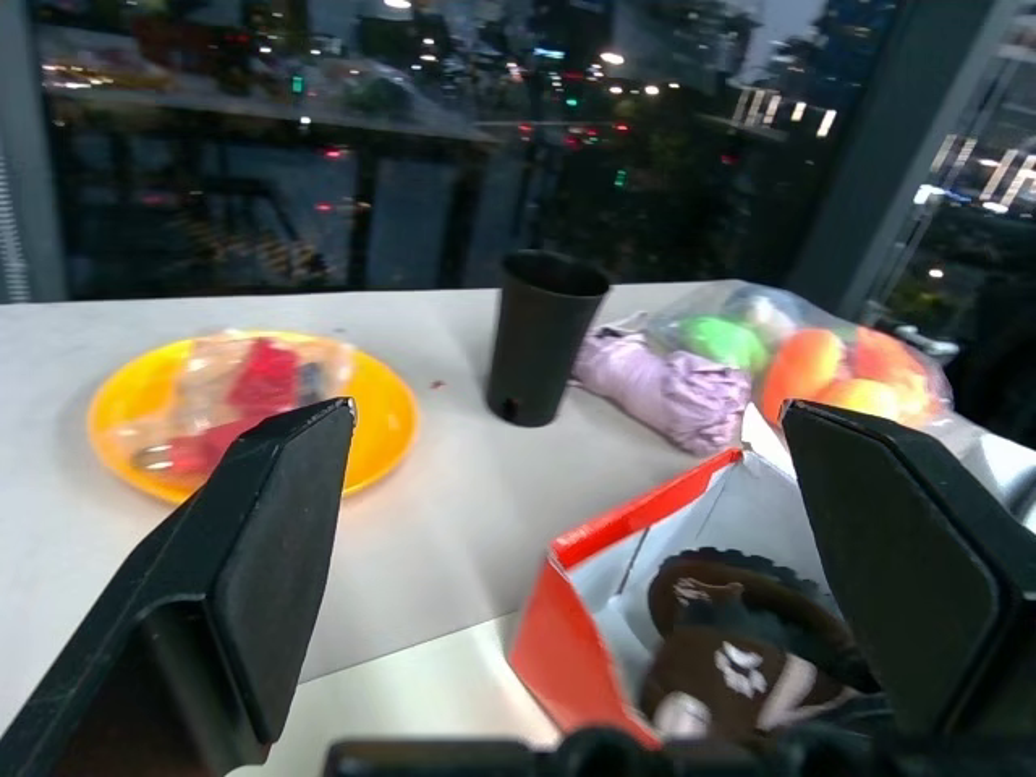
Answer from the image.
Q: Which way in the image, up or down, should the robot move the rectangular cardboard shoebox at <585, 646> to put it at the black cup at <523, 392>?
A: up
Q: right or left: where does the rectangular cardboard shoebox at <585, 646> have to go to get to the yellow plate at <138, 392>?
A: left
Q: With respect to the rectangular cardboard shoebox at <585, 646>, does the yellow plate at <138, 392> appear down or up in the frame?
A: up
